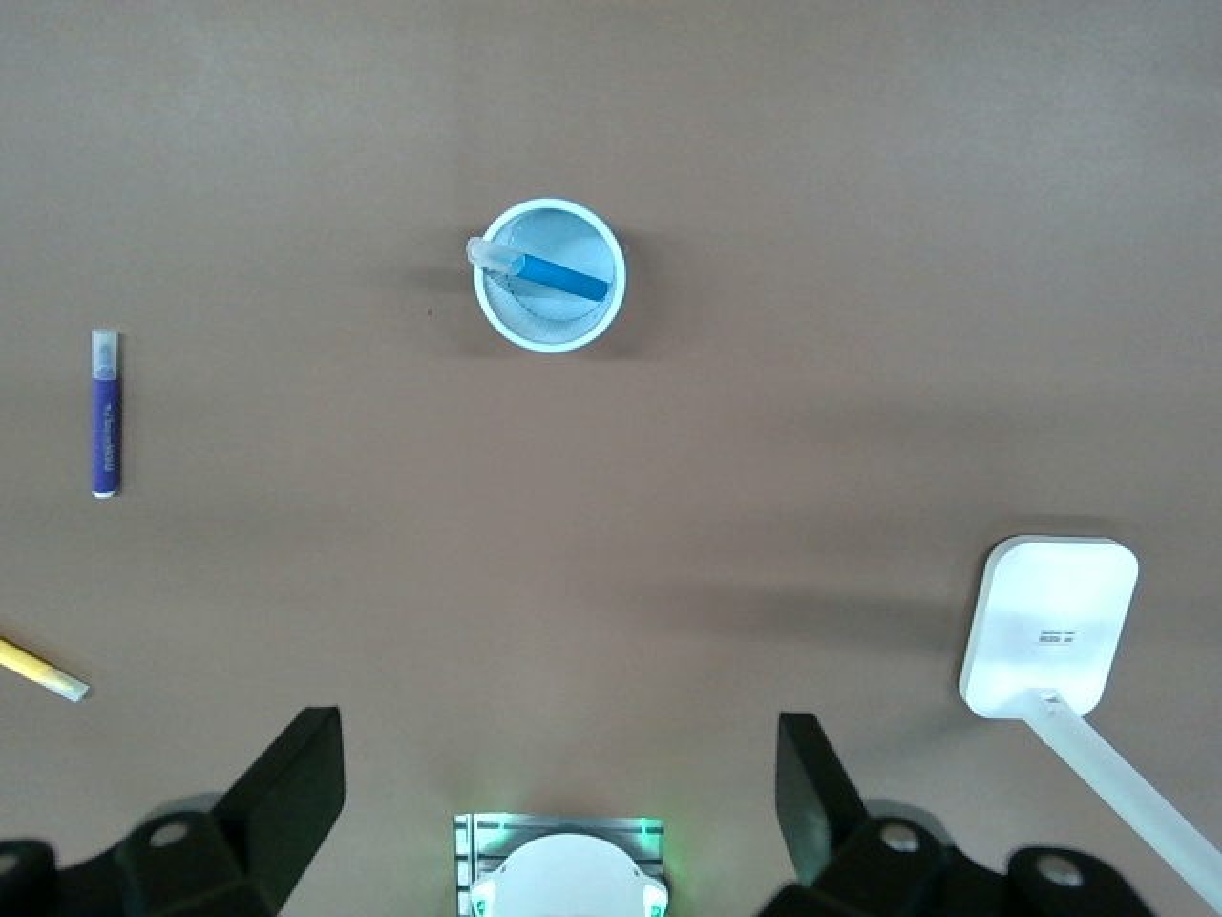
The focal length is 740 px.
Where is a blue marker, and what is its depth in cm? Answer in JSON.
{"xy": [107, 415], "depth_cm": 55.5}
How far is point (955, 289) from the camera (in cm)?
53.6
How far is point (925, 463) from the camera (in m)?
0.577
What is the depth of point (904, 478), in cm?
58.1
